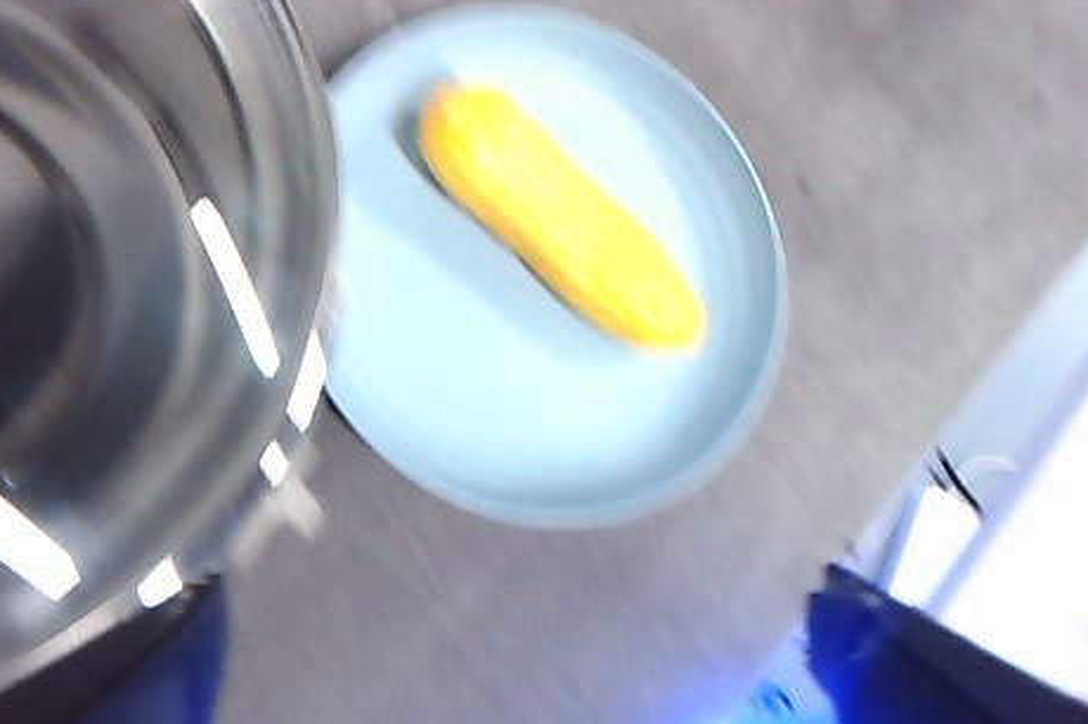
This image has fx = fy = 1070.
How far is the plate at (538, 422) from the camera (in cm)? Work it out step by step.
True size ≈ 20.0 cm
Edges: (556, 526), (560, 13)
Size in pixels = √((560 - 556)² + (526 - 13)²) = 513 px
Depth = focal length × true size / size in pixels = 1070 × 20.0 / 513 = 41.7 cm
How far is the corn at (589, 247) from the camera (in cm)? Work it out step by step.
True size ≈ 13.5 cm
Edges: (430, 100), (694, 344)
Size in pixels = √((694 - 430)² + (344 - 100)²) = 359 px
Depth = focal length × true size / size in pixels = 1070 × 13.5 / 359 = 40.2 cm
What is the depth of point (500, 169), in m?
0.39
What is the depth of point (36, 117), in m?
0.33
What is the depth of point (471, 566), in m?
0.39
